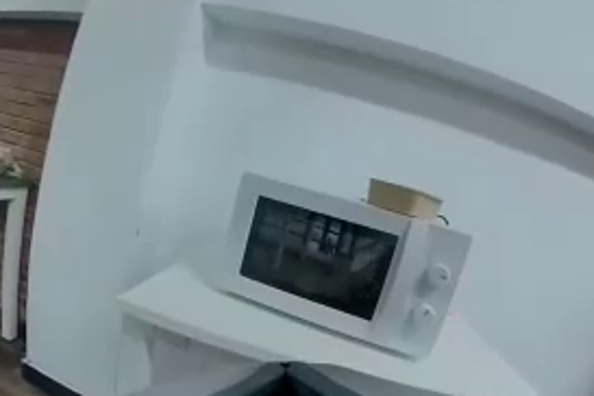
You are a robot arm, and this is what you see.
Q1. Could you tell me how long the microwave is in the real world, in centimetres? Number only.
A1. 42.1

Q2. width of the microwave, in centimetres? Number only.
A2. 23.8

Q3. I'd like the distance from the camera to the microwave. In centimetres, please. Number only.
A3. 57.2

